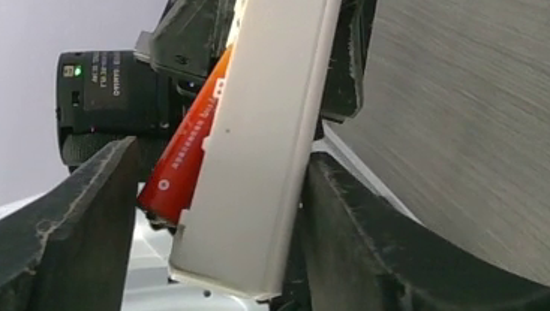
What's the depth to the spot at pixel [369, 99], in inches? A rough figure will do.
about 26 inches
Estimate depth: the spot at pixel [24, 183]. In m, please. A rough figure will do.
about 0.74 meters
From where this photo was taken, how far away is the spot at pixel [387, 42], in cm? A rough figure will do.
about 64 centimeters
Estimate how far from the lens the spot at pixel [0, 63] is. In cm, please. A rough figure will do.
about 67 centimeters
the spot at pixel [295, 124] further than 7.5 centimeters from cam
yes
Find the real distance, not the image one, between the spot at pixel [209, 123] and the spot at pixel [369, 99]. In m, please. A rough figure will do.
about 0.54 meters
